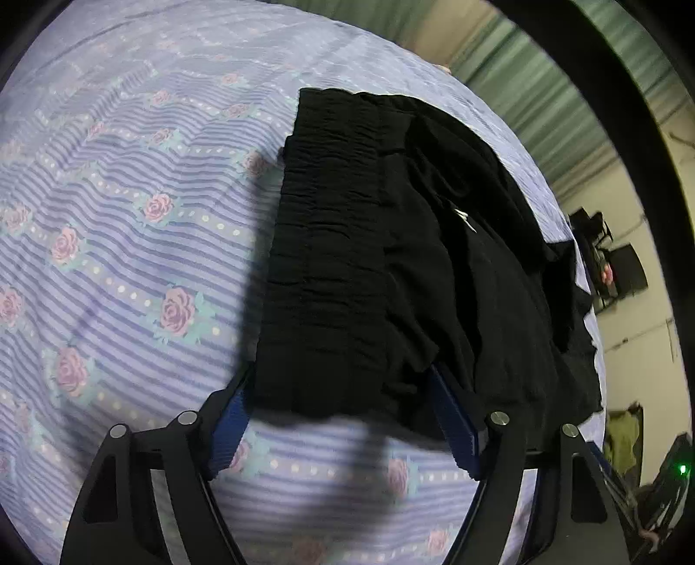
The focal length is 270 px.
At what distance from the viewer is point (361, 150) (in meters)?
0.116

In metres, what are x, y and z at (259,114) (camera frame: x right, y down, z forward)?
(-0.063, -0.134, 0.160)

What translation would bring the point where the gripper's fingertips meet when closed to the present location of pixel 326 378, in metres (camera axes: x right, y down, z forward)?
(-0.005, -0.007, -0.044)

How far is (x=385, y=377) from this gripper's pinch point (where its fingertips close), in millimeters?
38

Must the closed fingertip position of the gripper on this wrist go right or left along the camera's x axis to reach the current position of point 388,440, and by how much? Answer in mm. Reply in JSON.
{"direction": "right", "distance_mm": 23}

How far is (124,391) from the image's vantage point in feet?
0.253

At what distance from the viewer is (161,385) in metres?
0.086

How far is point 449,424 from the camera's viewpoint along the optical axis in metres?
0.081

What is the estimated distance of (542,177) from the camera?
2.361 feet

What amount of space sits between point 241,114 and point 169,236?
115mm

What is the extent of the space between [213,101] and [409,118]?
14.9 centimetres

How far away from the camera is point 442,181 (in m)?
0.152

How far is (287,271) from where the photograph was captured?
9.2 centimetres

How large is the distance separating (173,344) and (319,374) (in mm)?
63

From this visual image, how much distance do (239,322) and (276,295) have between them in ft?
0.104

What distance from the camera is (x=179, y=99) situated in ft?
0.457

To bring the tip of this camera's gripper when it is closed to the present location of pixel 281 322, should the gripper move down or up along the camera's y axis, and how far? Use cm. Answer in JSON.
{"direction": "up", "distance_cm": 2.5}

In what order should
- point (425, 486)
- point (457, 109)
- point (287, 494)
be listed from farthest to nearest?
point (457, 109) > point (425, 486) > point (287, 494)

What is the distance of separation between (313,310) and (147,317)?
74mm

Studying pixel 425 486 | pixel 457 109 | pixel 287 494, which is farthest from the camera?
pixel 457 109

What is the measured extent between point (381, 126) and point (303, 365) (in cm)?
12.7

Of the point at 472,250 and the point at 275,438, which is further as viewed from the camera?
the point at 472,250

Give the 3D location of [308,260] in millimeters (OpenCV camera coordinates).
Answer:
(-12, -12, 95)

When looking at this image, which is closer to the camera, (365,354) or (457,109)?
(365,354)

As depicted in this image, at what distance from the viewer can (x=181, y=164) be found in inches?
4.86

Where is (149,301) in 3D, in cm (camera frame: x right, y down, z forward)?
(-8.5, 0.3, 9.5)

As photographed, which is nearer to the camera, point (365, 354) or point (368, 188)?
point (365, 354)
